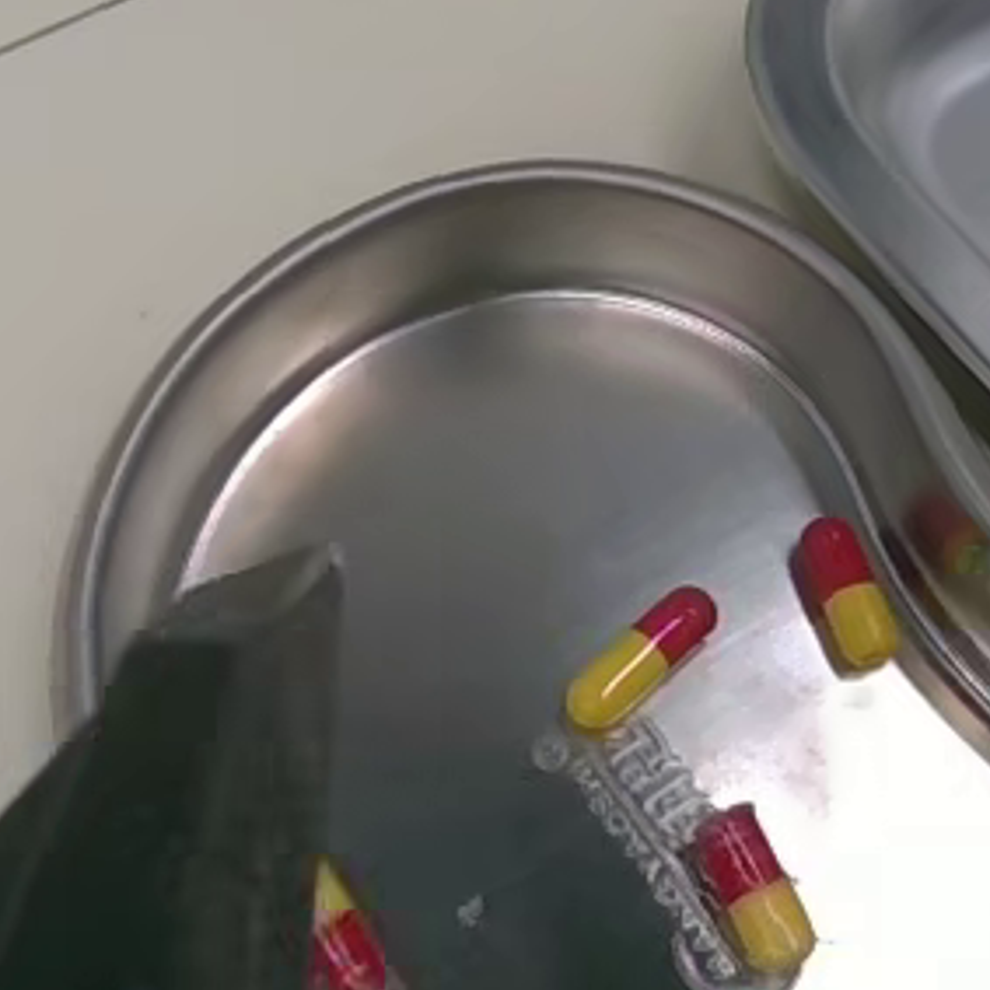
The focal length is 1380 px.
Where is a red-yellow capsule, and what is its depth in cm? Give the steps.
Position in the image: (673, 627)
Opposite edges: (573, 724), (704, 593)
Size in the image = √((704 − 573)² + (724 − 593)²) = 185 px
True size ≈ 2.4 cm
Depth = focal length × true size ÷ size in the image = 1380 × 2.4 ÷ 185 = 17.9 cm
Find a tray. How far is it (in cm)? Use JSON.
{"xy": [557, 393], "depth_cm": 20.3}
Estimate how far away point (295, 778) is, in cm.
8.8
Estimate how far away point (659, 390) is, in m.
0.202
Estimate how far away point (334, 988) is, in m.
0.160
